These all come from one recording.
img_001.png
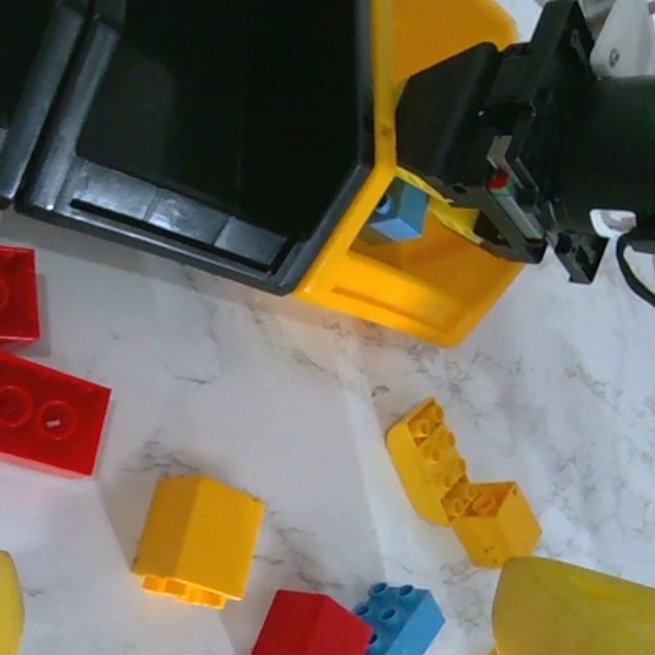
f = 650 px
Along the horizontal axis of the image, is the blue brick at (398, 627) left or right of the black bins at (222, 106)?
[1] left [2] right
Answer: [2] right
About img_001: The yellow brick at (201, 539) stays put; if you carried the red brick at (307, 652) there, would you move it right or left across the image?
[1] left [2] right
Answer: [1] left
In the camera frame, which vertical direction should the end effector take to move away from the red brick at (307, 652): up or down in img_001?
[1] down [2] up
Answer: [2] up
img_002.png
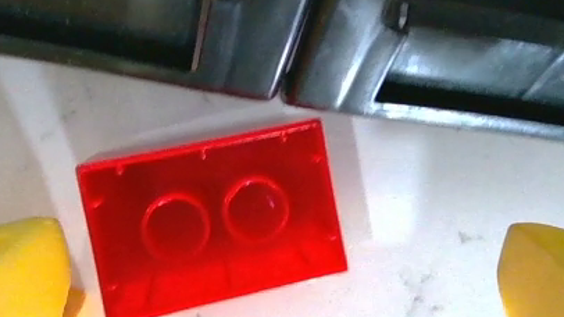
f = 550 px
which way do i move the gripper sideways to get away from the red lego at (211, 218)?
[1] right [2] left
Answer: [1] right
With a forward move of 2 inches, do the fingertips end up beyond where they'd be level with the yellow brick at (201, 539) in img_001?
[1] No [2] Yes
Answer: [1] No
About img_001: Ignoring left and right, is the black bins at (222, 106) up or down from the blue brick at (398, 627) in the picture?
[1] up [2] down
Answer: [1] up
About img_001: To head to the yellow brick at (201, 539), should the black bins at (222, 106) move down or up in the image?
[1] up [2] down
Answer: [2] down
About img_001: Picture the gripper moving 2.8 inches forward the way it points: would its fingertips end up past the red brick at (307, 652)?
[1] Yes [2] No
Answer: [2] No
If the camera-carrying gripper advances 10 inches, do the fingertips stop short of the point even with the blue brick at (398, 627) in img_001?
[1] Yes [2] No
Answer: [2] No
